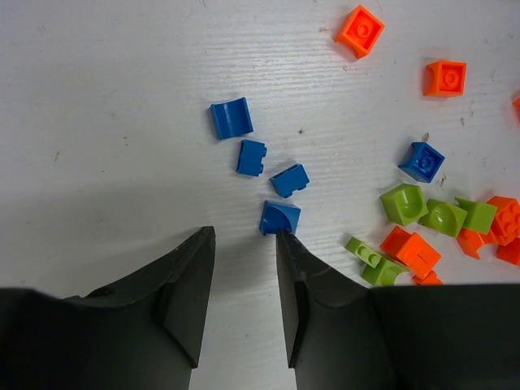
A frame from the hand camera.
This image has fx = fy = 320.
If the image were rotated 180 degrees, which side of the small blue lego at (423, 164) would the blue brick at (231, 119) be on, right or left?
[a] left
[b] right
[b] right
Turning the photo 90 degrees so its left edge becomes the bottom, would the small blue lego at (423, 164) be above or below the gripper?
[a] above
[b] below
[a] above
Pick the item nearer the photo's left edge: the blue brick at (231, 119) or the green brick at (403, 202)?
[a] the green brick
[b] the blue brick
[b] the blue brick
